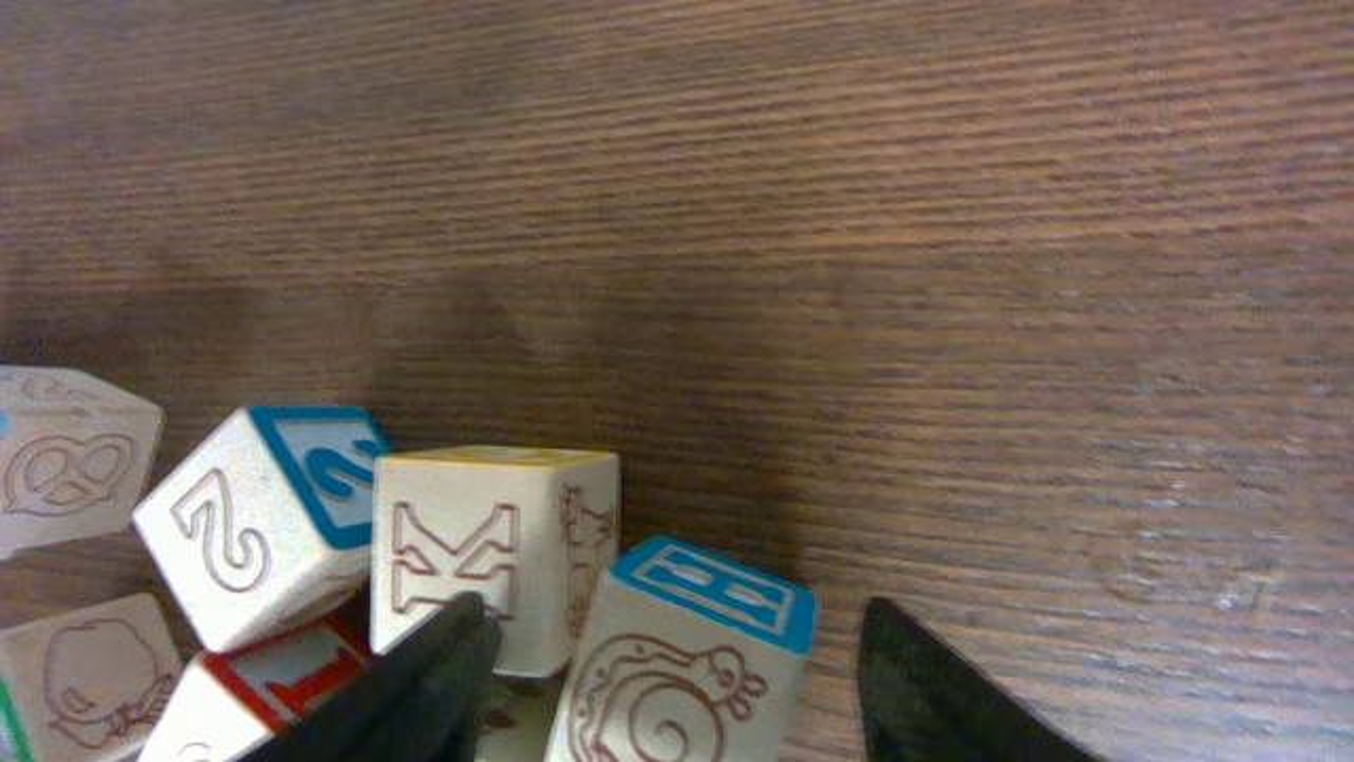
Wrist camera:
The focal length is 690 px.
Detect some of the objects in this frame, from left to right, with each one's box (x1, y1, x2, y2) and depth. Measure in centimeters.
1. wooden alphabet block: [0, 366, 163, 559], 13.8 cm
2. wooden alphabet block: [0, 595, 182, 762], 13.6 cm
3. wooden alphabet block: [133, 406, 389, 652], 11.2 cm
4. wooden alphabet block: [140, 616, 370, 762], 11.2 cm
5. wooden alphabet block: [372, 447, 620, 677], 9.9 cm
6. wooden alphabet block: [476, 677, 563, 762], 10.5 cm
7. wooden alphabet block: [546, 538, 817, 762], 9.3 cm

